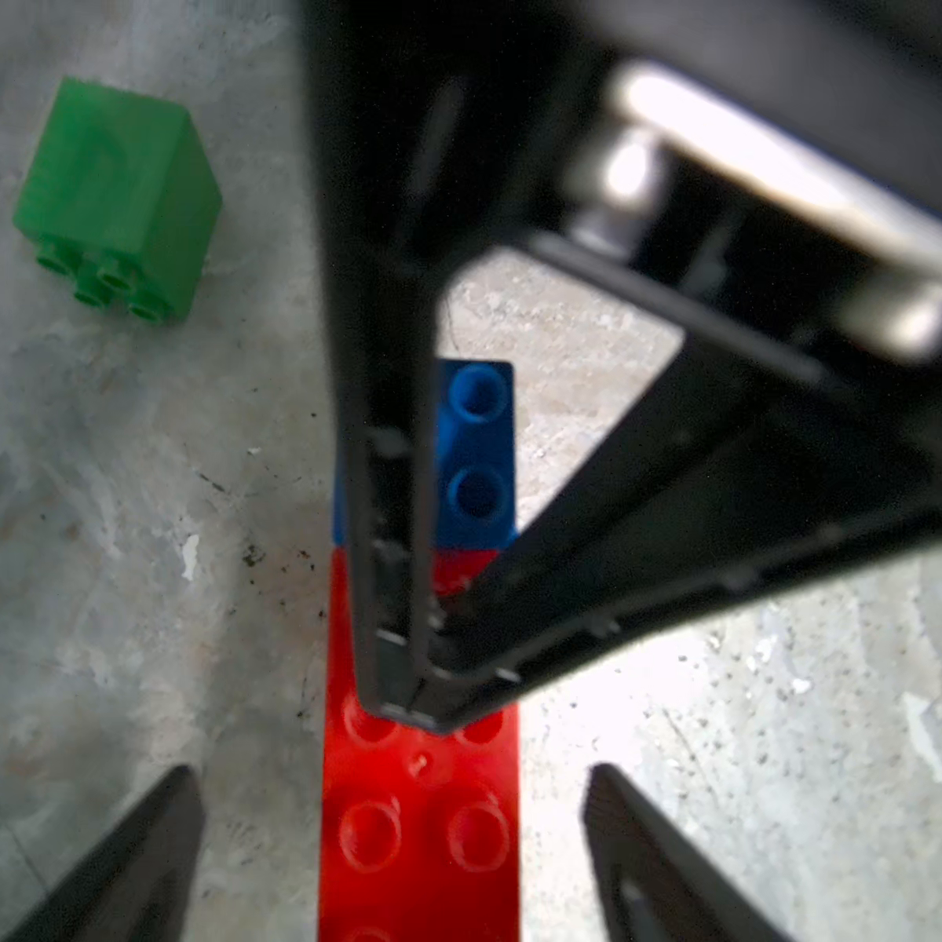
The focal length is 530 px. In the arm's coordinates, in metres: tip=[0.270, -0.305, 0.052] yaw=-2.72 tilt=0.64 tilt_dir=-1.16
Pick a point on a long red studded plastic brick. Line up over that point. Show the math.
Long red studded plastic brick: at (419, 832)
Spot straight below the gripper: (392, 779)
Offset right in the image ≈ 0.005 m
Offset up in the image ≈ -0.004 m
Image right, in the arm's axes = (cos(yaw), sin(yaw)) = (cos(-2.72), sin(-2.72)) = (-0.912, -0.409)
Image up, in the arm's axes = (-sin(yaw), cos(yaw)) = (0.409, -0.912)
Move = offset right × image right + offset up × image up = 0.005 × (-0.912, -0.409) + (-0.004) × (0.409, -0.912) = (-0.006, 0.002) m
Target = tip + move = (0.270, -0.305) + (-0.006, 0.002) = (0.264, -0.303) m
Length of the move = √((-0.006)² + 0.002²) = 0.006 m
Lined up before moving (within 0.02 m)? 0.006 < 0.02, so yes
